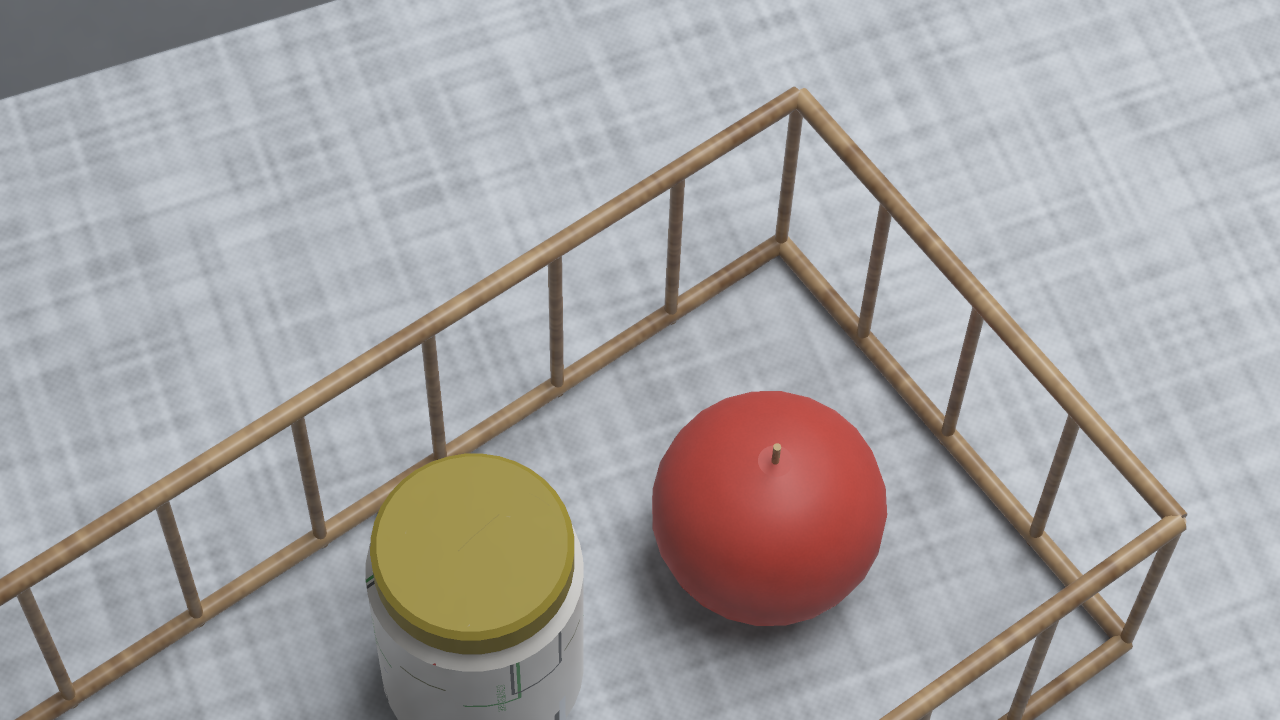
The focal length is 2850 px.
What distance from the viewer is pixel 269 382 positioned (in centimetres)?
98.9

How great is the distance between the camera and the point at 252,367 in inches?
39.04

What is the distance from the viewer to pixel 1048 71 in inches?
41.51

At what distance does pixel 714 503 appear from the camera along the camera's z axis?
89.9 centimetres

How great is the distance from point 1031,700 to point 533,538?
188 mm

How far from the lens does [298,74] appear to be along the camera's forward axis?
1.05 m

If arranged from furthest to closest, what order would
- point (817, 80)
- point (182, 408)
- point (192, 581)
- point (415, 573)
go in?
point (817, 80), point (182, 408), point (192, 581), point (415, 573)

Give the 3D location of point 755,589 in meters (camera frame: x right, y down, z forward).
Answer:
(0.037, 0.073, 0.902)

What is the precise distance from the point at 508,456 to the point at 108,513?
170 mm

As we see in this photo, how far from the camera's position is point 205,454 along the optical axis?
86.2cm

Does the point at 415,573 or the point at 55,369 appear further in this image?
the point at 55,369

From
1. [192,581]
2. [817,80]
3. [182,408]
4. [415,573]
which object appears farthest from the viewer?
[817,80]

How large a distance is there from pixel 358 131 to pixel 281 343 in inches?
3.56

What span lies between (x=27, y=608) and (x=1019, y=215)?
15.10 inches

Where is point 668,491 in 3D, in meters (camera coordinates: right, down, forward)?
(0.009, 0.042, 0.913)

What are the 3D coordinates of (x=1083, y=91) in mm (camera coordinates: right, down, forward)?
(163, -99, 1050)

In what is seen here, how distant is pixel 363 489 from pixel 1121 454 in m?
0.26

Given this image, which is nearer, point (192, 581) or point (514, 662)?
point (514, 662)

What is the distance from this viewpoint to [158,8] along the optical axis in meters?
1.60

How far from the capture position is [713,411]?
92.1 centimetres

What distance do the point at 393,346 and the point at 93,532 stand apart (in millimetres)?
107

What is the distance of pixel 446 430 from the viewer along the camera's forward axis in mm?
982

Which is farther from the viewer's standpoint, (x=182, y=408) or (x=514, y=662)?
(x=182, y=408)
